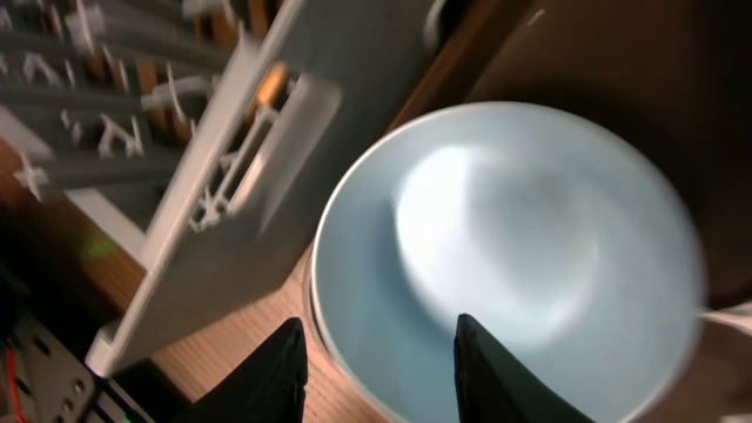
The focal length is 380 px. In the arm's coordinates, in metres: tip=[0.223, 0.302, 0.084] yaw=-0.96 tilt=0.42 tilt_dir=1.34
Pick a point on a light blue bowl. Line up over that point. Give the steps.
Light blue bowl: pixel (505, 219)
Going straight down, the gripper lands at: (423, 267)
Gap right in the picture: about 0.034 m
Gap up in the picture: about 0.024 m
Picture right, in the arm's axes = (cos(yaw), sin(yaw)) = (cos(-0.96), sin(-0.96)) = (0.574, -0.819)
Picture up, in the arm's axes = (-sin(yaw), cos(yaw)) = (0.819, 0.574)
Move = gap right * picture right + gap up * picture up = 0.034 * (0.574, -0.819) + 0.024 * (0.819, 0.574) = (0.039, -0.014) m
Goal = tip + move = (0.223, 0.302) + (0.039, -0.014) = (0.262, 0.288) m
Distance to move = sqrt(0.039^2 + (-0.014)^2) = 0.041 m
Lined up to begin with (within 0.02 m)? 0.041 >= 0.02, so no
